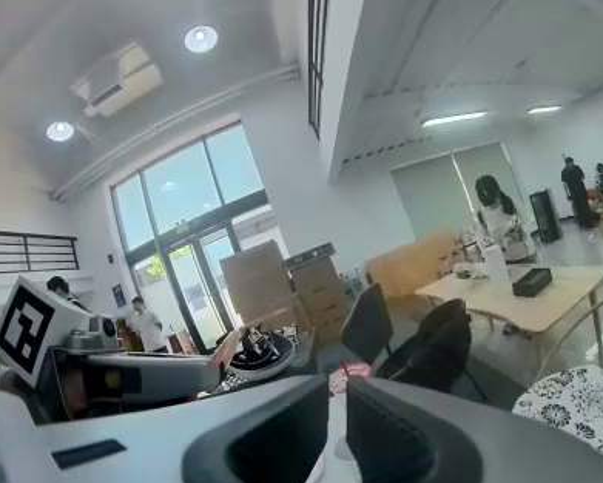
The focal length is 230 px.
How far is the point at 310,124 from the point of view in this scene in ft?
14.552

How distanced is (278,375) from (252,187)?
422.2 cm

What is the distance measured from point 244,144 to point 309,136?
53.71 inches

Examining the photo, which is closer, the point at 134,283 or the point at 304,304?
the point at 304,304

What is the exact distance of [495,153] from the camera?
4.172 m

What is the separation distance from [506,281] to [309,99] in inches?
156.91

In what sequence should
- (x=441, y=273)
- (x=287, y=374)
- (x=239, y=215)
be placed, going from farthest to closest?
(x=239, y=215) > (x=441, y=273) > (x=287, y=374)

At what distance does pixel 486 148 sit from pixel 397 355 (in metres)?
5.636

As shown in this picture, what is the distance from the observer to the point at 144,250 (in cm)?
479.9

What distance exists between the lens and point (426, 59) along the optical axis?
187.6 centimetres

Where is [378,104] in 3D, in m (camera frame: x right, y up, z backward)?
(0.848, 1.633, -2.451)

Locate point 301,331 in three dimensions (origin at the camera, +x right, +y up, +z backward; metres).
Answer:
(-0.010, -0.578, -1.444)

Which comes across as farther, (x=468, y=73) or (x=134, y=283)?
(x=134, y=283)

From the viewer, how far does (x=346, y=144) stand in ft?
9.900

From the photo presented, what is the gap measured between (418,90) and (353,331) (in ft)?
9.690

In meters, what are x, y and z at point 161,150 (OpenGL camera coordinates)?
(-3.021, 1.958, -4.634)

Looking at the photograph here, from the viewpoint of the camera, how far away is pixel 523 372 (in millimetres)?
1077

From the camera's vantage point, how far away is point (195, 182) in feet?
15.721

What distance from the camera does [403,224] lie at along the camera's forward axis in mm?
4276

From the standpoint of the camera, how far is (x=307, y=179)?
443.2 centimetres

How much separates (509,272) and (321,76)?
10.237 ft

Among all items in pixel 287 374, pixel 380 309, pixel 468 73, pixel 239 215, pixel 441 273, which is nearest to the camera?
pixel 287 374
